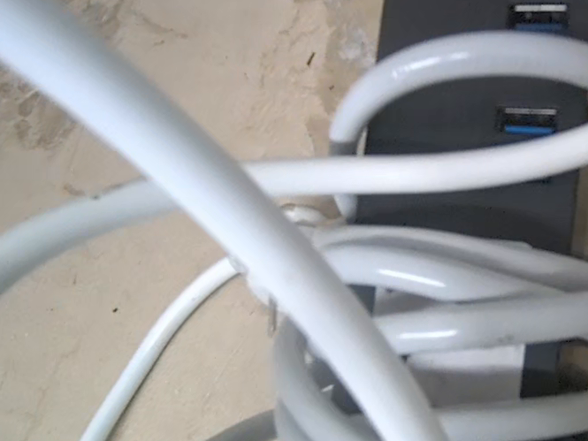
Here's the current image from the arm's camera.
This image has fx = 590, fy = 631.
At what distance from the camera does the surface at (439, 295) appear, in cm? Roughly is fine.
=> 11 cm
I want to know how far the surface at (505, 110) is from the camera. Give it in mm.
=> 126 mm
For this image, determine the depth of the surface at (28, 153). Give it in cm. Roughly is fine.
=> 34 cm
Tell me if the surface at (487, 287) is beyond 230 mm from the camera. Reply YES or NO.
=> NO
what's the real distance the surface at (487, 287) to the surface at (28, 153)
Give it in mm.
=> 281 mm
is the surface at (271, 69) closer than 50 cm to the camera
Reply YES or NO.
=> YES
